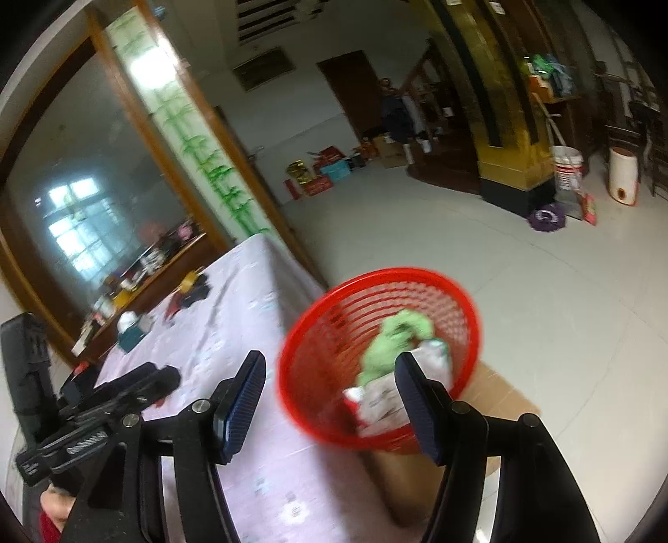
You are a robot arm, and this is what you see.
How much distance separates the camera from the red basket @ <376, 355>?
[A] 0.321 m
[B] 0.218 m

A

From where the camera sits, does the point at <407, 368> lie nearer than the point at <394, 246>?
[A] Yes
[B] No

A

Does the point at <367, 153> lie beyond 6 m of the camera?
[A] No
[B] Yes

A

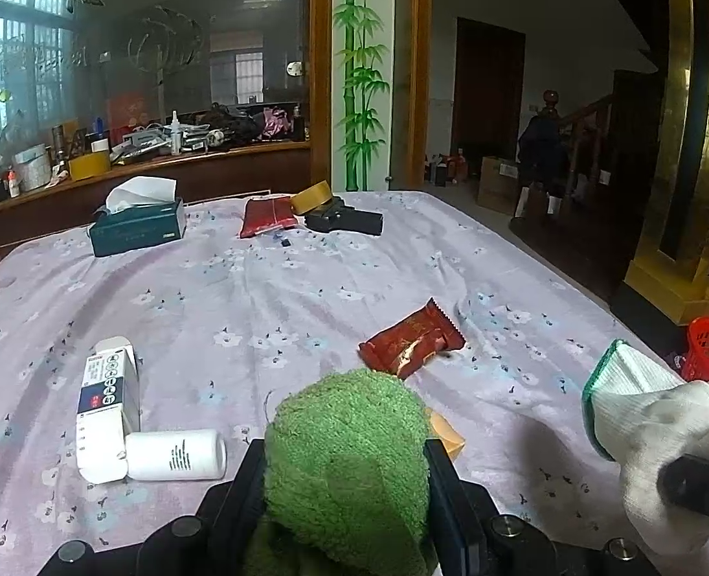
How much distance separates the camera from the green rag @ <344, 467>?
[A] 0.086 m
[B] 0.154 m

A

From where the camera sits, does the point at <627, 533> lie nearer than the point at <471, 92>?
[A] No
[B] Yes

B

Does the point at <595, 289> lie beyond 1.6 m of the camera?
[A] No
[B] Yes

B

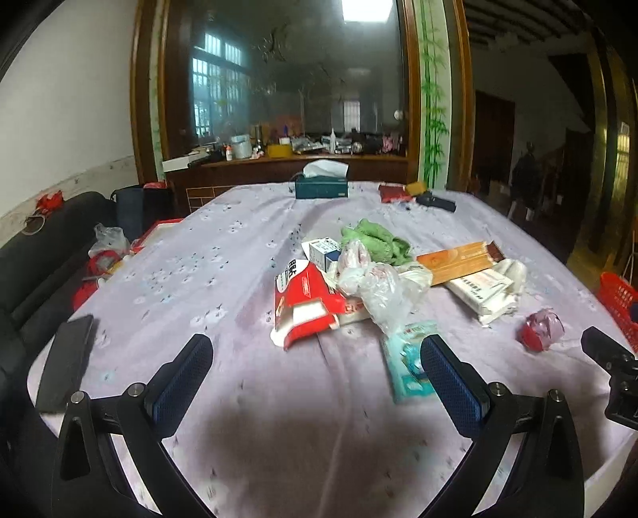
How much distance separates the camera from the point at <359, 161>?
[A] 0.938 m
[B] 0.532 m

A

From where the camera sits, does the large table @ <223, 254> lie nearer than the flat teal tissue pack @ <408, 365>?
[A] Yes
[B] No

B

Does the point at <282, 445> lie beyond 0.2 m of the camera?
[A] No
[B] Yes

A

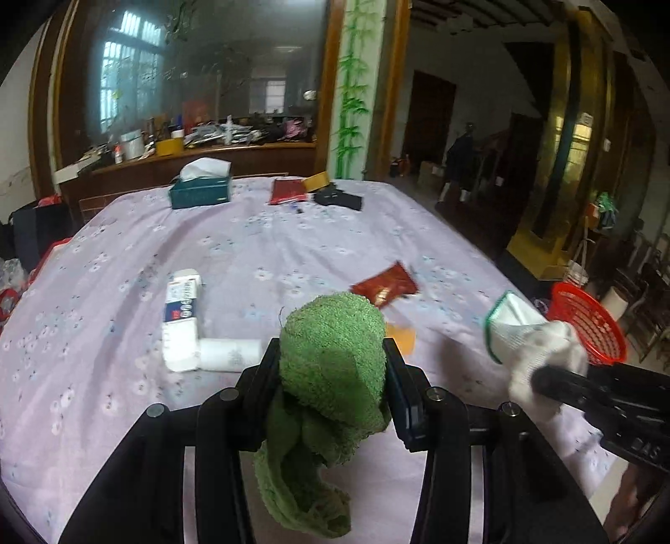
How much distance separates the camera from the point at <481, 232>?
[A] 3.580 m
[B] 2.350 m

B

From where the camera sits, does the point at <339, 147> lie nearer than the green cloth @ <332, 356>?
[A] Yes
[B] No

B

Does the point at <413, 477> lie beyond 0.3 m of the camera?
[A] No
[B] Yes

A

